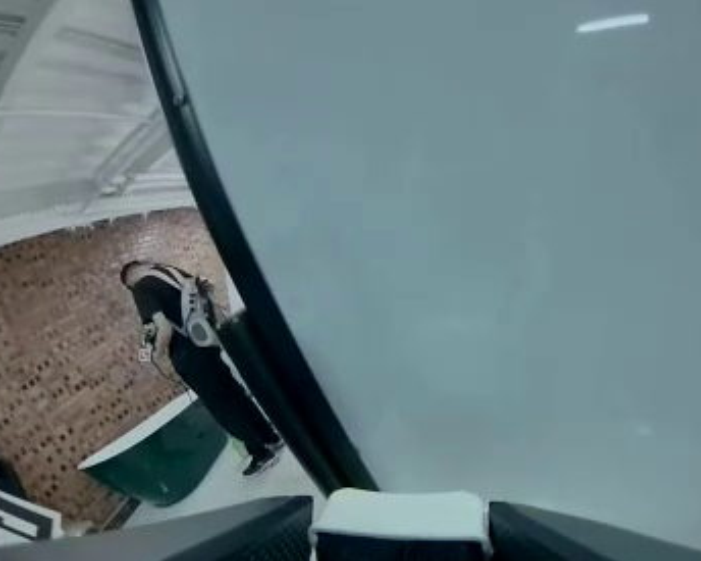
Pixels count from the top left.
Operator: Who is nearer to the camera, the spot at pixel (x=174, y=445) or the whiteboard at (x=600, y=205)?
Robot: The whiteboard at (x=600, y=205)
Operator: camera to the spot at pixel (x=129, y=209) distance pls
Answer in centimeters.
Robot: 321.7 cm
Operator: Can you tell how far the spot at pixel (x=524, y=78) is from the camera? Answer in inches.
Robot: 3.2 in
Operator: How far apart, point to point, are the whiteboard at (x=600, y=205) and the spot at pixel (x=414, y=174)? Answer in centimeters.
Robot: 6.3 cm
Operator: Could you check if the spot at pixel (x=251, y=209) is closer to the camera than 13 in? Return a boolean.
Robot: True
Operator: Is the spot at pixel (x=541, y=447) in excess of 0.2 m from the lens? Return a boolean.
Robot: False
